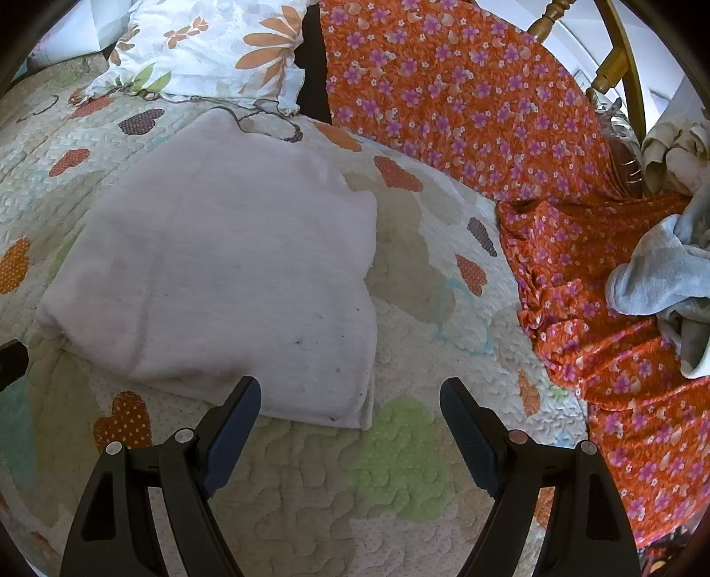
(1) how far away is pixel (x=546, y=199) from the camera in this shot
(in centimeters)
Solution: 45.0 cm.
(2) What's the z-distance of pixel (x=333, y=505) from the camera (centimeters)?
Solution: 12.8 cm.
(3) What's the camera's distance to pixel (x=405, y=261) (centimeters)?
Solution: 28.2 cm.
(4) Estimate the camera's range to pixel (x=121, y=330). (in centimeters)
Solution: 9.9 cm.
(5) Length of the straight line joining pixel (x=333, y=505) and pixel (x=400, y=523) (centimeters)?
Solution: 5.1 cm.
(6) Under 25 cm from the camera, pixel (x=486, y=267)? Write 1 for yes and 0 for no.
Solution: 0
